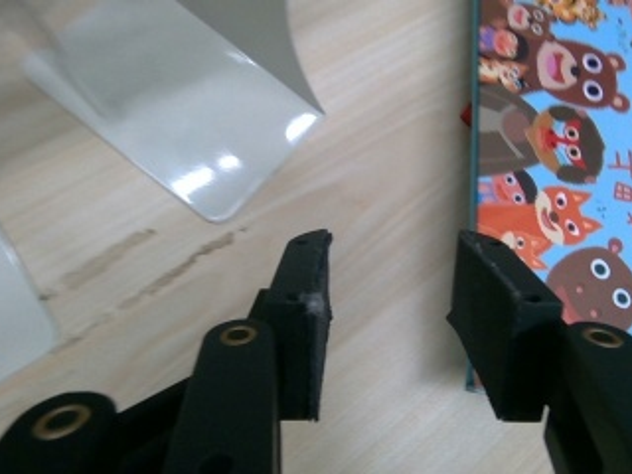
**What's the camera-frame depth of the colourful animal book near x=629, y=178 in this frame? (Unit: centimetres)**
Approx. 20 centimetres.

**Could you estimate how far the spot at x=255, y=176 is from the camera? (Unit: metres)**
Approx. 0.23 metres.

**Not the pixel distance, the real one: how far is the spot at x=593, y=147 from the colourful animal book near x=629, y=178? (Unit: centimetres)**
Approx. 2 centimetres.

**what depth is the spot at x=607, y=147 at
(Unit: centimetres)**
Approx. 21 centimetres.

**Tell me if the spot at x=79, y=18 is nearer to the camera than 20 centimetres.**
No.

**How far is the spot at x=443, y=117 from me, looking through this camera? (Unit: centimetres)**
Approx. 24 centimetres.

